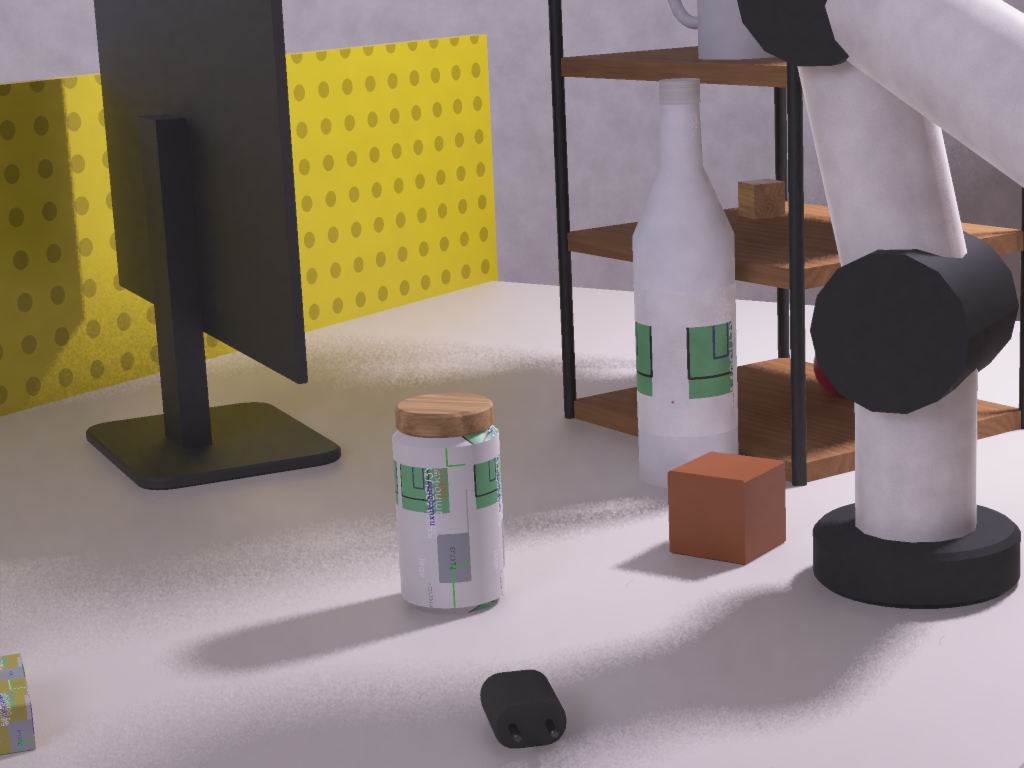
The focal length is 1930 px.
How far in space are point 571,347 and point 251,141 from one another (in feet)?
1.265

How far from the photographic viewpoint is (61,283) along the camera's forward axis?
1.827 metres

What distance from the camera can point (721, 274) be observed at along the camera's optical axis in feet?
4.654

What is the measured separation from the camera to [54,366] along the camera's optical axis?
1.829 m

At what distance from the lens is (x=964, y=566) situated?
1.158 m

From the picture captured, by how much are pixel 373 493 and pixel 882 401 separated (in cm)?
46.1

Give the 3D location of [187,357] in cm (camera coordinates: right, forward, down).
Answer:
(-26.5, 157.8, -2.2)

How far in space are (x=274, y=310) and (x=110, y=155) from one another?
1.545 ft

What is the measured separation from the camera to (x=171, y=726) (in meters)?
1.039

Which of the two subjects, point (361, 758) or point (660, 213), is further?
point (660, 213)

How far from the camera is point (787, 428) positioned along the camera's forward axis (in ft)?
5.077

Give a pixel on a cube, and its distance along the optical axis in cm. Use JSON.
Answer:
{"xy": [727, 507], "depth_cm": 126.0}

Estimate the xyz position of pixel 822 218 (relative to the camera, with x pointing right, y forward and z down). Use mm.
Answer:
(267, 1658, -142)

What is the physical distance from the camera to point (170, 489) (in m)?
1.508

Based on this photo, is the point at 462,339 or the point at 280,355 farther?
the point at 462,339

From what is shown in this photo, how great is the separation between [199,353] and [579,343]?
524 millimetres

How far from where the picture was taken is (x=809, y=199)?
3.926m

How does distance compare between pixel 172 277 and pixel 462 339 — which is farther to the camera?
pixel 462 339
